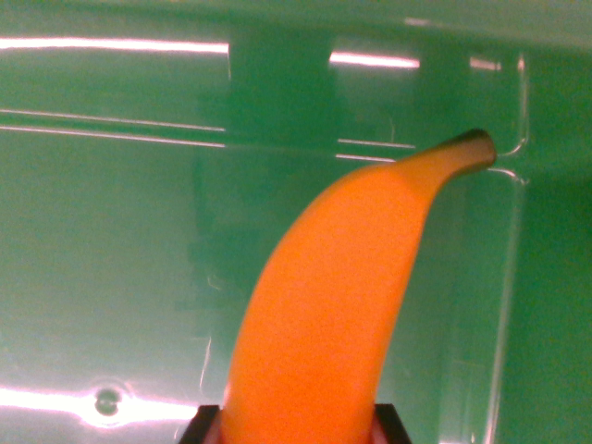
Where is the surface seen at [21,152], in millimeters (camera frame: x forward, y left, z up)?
(231, 113, 31)

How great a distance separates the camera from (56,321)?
0.242 m

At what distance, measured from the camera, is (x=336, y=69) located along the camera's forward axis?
0.231 metres

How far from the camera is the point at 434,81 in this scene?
233 millimetres

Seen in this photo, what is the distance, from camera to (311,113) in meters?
0.234

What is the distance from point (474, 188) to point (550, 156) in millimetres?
33

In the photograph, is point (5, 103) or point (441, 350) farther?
point (441, 350)

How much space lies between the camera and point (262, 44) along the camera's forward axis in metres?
0.229

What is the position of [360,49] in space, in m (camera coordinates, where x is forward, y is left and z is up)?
(0.230, -0.025, 0.073)

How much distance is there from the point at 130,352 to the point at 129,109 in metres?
0.103

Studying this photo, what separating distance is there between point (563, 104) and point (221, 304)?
0.167m

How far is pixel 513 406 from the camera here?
0.802ft

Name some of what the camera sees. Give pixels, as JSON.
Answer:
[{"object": "banana", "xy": [324, 306]}, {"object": "clear bin", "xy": [111, 240]}]

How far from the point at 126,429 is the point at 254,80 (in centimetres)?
16.0

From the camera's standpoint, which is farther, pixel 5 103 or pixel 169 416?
pixel 169 416

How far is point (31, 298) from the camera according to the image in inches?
9.46

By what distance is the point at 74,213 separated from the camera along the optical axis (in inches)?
9.30
